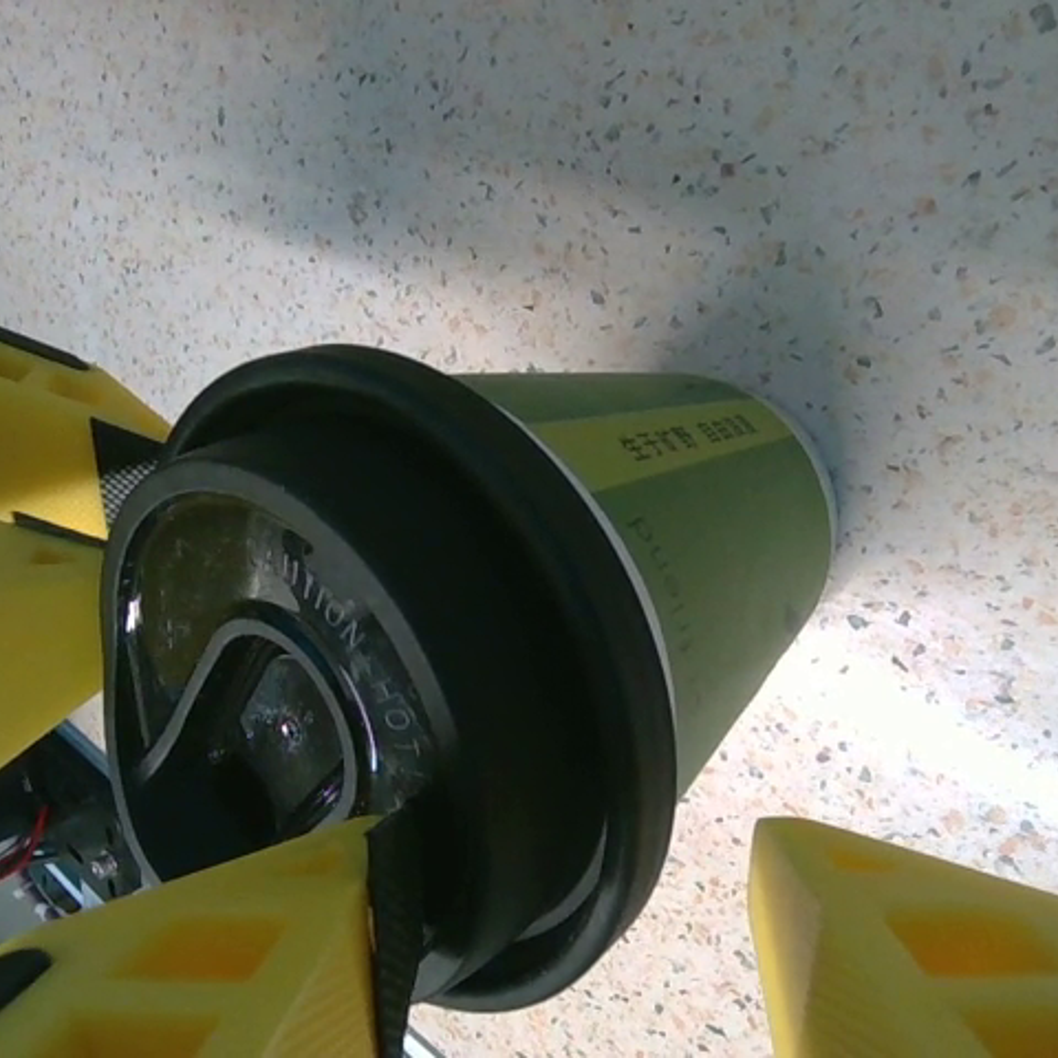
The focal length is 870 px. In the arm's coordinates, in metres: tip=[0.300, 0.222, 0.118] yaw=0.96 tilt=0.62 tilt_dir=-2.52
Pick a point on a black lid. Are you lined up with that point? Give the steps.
Black lid: pixel (364, 686)
Going straight down, the gripper lands at: (580, 858)
Error right in the picture ≈ -0.020 m
Error up in the picture ≈ 0.019 m
Picture right, in the arm's axes = (cos(yaw), sin(yaw)) = (cos(0.96), sin(0.96)) = (0.574, 0.819)
Picture up, in the arm's axes = (-sin(yaw), cos(yaw)) = (-0.819, 0.574)
Move = error right * picture right + error up * picture up = -0.020 * (0.574, 0.819) + 0.019 * (-0.819, 0.574) = (-0.027, -0.005) m
Goal = tip + move = (0.300, 0.222) + (-0.027, -0.005) = (0.273, 0.217) m
Length of the move = sqrt((-0.027)^2 + (-0.005)^2) = 0.027 m
Lined up (within 0.02 m)? 0.027 >= 0.02, so no
